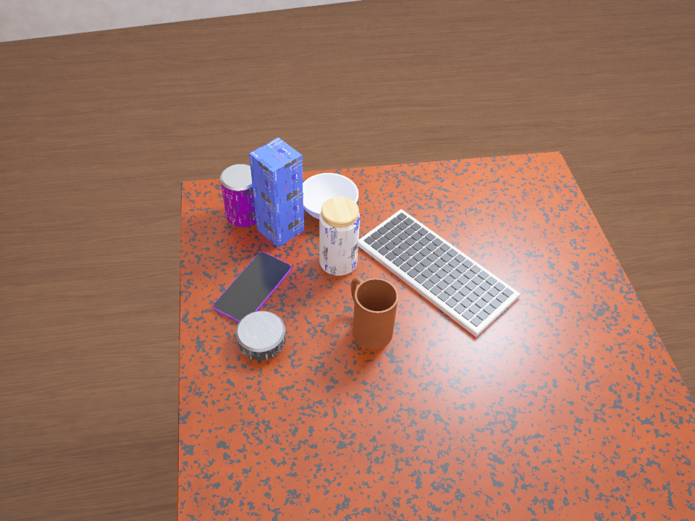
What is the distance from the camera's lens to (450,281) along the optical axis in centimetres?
124.2

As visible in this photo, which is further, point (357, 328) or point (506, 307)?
point (506, 307)

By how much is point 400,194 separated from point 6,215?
5.663 ft

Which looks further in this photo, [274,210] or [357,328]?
[274,210]

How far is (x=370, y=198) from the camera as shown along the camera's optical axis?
4.599 feet

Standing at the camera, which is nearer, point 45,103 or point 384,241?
point 384,241

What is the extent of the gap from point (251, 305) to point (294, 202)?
21.1cm

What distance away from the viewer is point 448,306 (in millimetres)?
1209

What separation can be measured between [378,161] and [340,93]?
0.476m

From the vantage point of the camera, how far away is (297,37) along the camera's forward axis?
3.289 meters

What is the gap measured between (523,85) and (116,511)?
2.451 metres

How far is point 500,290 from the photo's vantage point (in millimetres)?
1232

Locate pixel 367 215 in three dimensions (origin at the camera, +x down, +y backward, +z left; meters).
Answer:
(-0.092, -1.369, -0.041)

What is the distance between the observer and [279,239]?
129.2 cm

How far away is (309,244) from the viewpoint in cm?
131.3

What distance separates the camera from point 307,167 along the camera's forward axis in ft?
8.786

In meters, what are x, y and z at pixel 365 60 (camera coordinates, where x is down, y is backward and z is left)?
(-0.958, -3.178, -0.088)
